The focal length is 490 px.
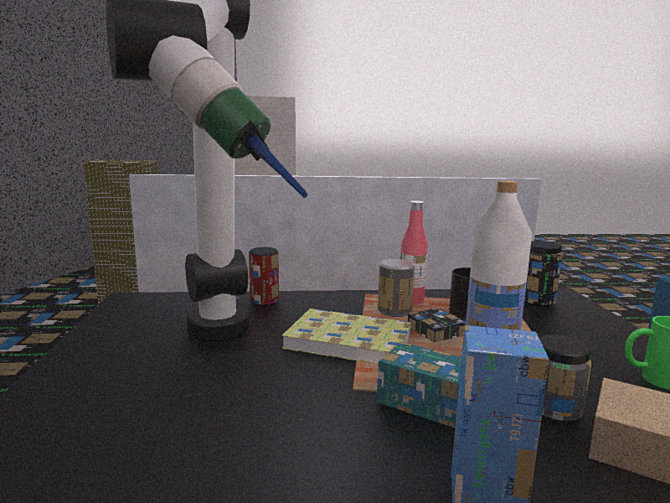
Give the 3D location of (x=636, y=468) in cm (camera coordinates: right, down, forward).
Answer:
(35.7, 25.6, 58.2)

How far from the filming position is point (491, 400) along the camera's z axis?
479 mm

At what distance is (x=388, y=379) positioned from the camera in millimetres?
701

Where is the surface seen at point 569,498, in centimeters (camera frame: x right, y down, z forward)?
(25.9, 27.1, 54.2)

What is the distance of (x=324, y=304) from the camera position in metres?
1.12

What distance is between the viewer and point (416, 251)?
3.583ft

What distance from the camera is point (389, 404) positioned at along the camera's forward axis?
0.71 meters

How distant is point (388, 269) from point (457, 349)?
22.0 cm

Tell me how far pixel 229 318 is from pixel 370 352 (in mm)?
280

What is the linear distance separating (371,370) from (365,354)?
3.7cm

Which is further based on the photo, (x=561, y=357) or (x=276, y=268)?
(x=276, y=268)

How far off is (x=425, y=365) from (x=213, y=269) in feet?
1.39

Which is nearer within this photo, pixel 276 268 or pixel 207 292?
pixel 207 292

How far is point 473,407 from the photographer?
19.09 inches

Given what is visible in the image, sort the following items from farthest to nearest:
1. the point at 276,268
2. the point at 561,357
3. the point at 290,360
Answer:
the point at 276,268 > the point at 290,360 > the point at 561,357

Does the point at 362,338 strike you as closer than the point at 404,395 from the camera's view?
No

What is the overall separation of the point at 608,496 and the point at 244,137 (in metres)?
0.56

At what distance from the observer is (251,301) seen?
1109 mm

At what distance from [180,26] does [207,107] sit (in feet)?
0.33

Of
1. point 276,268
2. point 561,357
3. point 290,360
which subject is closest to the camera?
point 561,357

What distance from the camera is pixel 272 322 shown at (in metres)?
1.01

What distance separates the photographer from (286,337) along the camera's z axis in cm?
88.2

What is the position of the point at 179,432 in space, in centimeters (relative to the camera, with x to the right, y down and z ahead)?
(-20.4, 23.7, 64.6)
